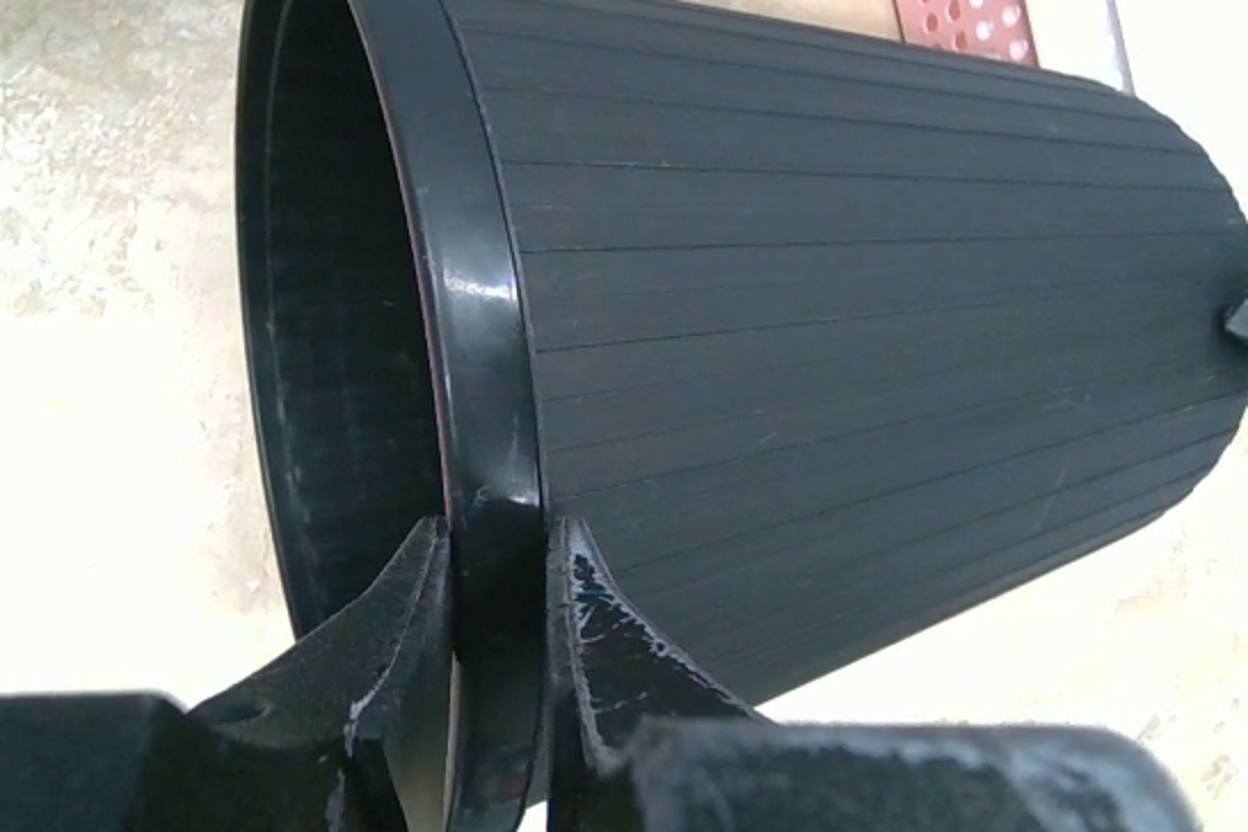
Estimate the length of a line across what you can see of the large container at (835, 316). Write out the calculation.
Real size: about 28.4 cm
Opposite edges: (242, 247), (1197, 477)
Size in pixels = sqrt((1197 - 242)^2 + (477 - 247)^2) = 982 px
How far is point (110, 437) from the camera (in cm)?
32.5
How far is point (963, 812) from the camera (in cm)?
3.1
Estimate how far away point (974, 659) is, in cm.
45.9
